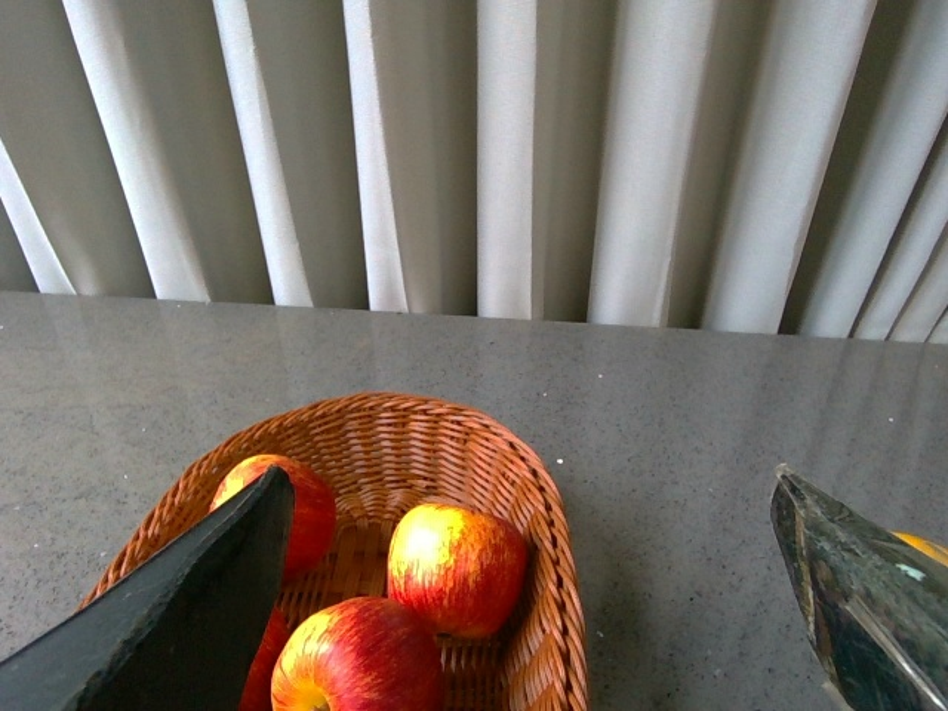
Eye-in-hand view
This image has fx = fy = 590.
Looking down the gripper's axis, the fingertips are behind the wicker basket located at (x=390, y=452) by 26.4 cm.
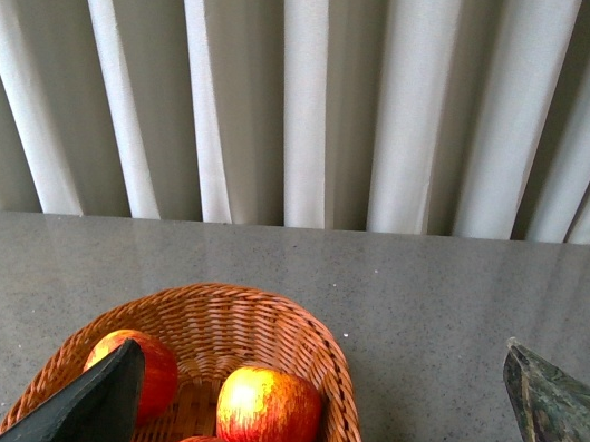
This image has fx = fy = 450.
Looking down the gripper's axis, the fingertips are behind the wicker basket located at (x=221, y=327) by 26.5 cm.
